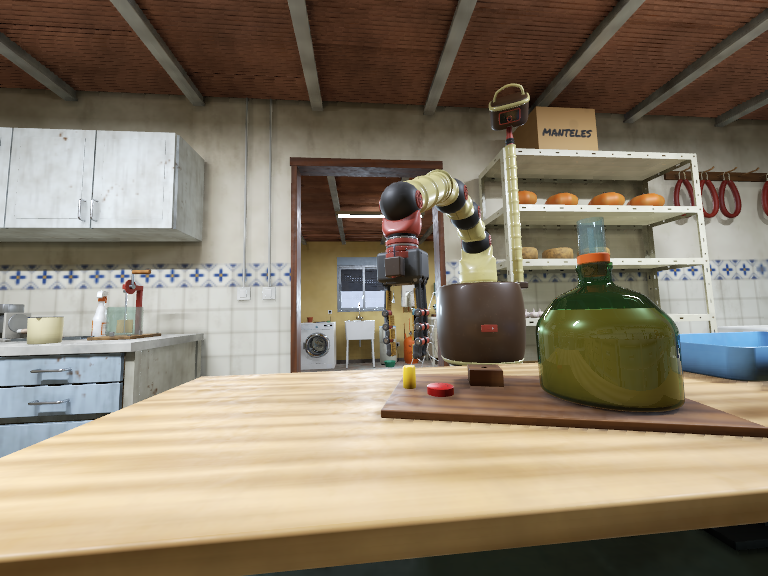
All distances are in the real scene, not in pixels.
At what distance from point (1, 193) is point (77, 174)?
386mm

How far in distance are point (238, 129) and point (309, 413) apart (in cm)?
220.4

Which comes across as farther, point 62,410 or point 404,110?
point 404,110

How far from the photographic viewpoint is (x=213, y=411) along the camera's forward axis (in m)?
0.476

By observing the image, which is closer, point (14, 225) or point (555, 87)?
point (14, 225)

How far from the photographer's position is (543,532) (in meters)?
0.224

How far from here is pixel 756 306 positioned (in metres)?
2.252

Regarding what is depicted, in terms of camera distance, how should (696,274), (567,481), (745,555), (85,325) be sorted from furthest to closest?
(696,274), (85,325), (745,555), (567,481)

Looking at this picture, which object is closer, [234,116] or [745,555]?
[745,555]

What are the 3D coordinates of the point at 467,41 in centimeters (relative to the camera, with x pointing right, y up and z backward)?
(47.1, 139.2, -164.5)

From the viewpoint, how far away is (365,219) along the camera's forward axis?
4703 millimetres

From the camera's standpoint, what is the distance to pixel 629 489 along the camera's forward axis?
0.247 m

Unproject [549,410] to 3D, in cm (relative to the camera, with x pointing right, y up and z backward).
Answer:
(23.2, -17.2, -40.9)

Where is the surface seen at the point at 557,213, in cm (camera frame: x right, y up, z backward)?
(112.2, 48.2, -188.4)

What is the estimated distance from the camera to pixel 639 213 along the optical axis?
1.923m

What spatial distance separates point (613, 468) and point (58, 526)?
0.468m

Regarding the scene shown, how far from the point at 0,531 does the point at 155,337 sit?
1.662 metres

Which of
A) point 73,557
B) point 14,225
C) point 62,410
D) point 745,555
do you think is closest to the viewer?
point 73,557

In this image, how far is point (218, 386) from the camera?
64.5 centimetres

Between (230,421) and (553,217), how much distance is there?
2.165 m

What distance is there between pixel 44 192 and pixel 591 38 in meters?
3.107

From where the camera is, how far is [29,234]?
1.674m

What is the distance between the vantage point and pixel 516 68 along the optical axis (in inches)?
72.10
